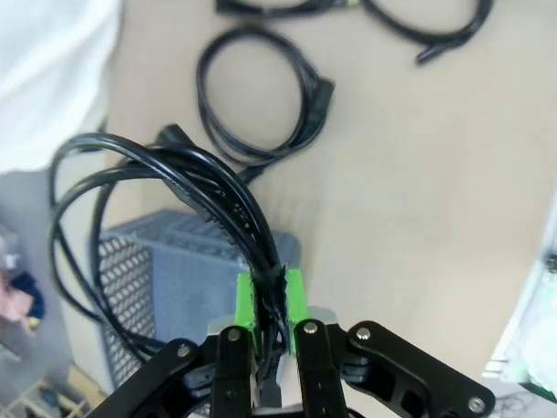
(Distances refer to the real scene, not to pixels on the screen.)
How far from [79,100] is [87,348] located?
2046mm

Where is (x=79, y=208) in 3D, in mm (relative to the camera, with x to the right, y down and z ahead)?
(-319, -1, 466)

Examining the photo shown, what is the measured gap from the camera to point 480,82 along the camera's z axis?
0.995 ft

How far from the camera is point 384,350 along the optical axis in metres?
0.09

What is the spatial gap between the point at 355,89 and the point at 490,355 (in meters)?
0.41

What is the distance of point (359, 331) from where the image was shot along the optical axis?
10.2 centimetres

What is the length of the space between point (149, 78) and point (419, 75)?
0.33 m

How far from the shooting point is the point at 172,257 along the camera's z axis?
1.433 ft

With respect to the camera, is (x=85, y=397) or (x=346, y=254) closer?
(x=346, y=254)

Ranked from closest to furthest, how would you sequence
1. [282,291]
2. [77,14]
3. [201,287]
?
1. [282,291]
2. [77,14]
3. [201,287]

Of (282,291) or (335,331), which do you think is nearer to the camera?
(335,331)

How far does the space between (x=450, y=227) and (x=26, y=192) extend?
2203 mm

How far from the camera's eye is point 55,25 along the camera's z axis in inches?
11.50

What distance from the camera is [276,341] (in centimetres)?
15.4

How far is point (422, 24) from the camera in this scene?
301 millimetres

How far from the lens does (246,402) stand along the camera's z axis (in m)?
0.07

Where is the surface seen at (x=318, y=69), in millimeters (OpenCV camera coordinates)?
(44, -153, 340)

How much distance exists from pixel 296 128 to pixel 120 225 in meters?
0.22

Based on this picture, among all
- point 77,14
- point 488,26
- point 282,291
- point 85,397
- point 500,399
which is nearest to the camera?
point 282,291

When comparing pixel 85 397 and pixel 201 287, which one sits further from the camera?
pixel 85 397

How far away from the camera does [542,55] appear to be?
272 millimetres

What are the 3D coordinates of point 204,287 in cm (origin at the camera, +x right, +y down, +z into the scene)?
(-10.1, 10.7, 43.8)

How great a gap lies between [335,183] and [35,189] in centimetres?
198.8
